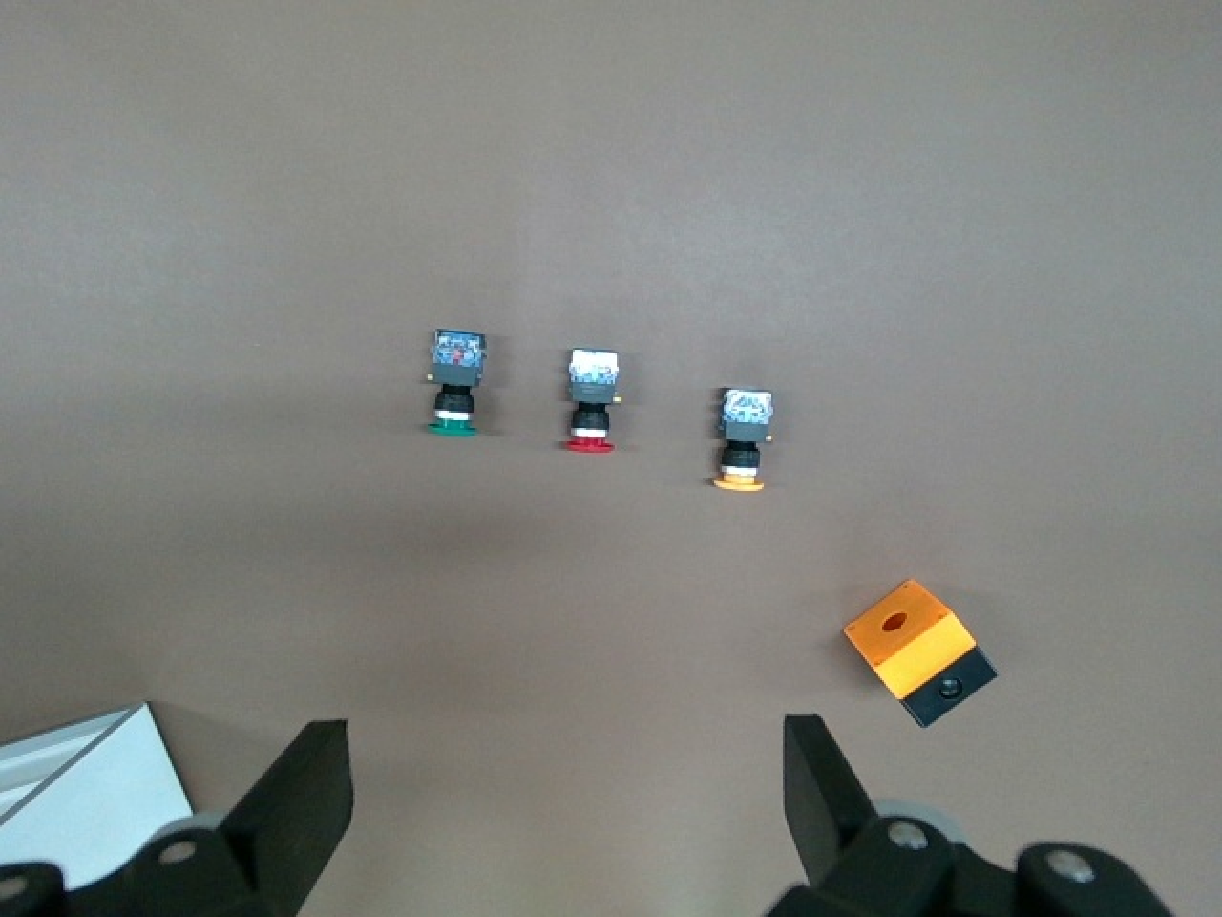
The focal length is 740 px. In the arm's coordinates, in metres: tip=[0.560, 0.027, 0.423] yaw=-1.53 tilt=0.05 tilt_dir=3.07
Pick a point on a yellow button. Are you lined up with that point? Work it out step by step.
Yellow button: pixel (743, 438)
Going straight down, the gripper lands at: (599, 450)
Error right in the image: about 0.109 m
Error up in the image: about 0.008 m
Image right, in the arm's axes = (cos(yaw), sin(yaw)) = (cos(-1.53), sin(-1.53)) = (0.041, -0.999)
Image up, in the arm's axes = (-sin(yaw), cos(yaw)) = (0.999, 0.041)
Move = error right * image right + error up * image up = 0.109 * (0.041, -0.999) + 0.008 * (0.999, 0.041) = (0.012, -0.109) m
Target = tip + move = (0.560, 0.027) + (0.012, -0.109) = (0.572, -0.082) m
Length of the move = sqrt(0.012^2 + (-0.109)^2) = 0.110 m
Lined up (within 0.02 m)? 0.110 >= 0.02, so no
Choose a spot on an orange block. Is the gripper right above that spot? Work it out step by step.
Orange block: pixel (917, 650)
Going straight down, the gripper lands at: (599, 450)
Error right in the image: about 0.232 m
Error up in the image: about -0.144 m
Image right, in the arm's axes = (cos(yaw), sin(yaw)) = (cos(-1.53), sin(-1.53)) = (0.041, -0.999)
Image up, in the arm's axes = (-sin(yaw), cos(yaw)) = (0.999, 0.041)
Move = error right * image right + error up * image up = 0.232 * (0.041, -0.999) + (-0.144) * (0.999, 0.041) = (-0.134, -0.238) m
Target = tip + move = (0.560, 0.027) + (-0.134, -0.238) = (0.426, -0.211) m
Length of the move = sqrt((-0.134)^2 + (-0.238)^2) = 0.273 m
Lined up (within 0.02 m)? 0.273 >= 0.02, so no
